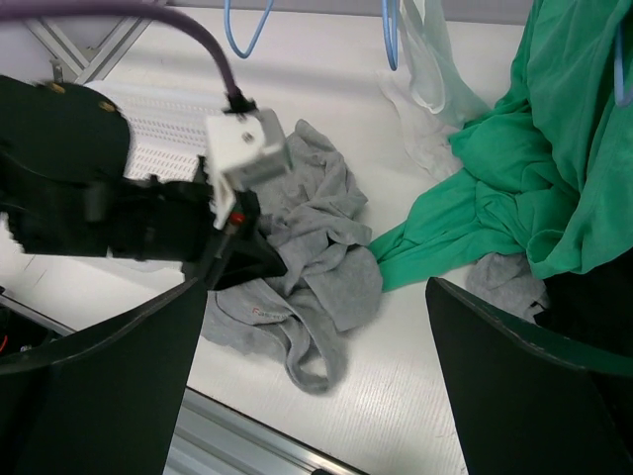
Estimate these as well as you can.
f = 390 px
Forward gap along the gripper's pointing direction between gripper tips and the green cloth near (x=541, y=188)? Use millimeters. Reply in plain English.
It's 220 mm.
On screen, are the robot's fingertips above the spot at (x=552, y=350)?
Yes.
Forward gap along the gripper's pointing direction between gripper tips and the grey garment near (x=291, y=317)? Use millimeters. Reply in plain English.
It's 117 mm.
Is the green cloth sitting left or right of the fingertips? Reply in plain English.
Right, judging by the image.
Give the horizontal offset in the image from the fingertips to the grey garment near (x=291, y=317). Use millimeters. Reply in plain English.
I'd say 27 mm to the left.
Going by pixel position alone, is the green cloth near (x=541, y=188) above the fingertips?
Yes.
